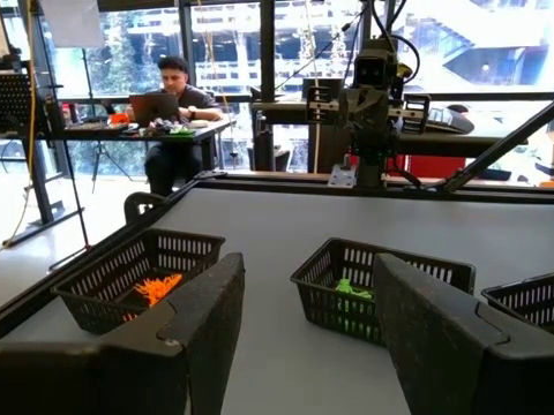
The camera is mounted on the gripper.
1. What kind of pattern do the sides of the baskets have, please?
Rows of slotted openings
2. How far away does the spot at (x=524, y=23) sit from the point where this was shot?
Its depth is about 3.17 m.
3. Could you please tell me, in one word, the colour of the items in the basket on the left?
Orange
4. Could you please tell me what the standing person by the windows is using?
The person is seated, using a laptop.
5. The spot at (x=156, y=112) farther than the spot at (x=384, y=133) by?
About 1.73 m further away.
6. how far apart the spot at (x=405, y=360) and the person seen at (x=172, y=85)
Approximately 2.72 m.
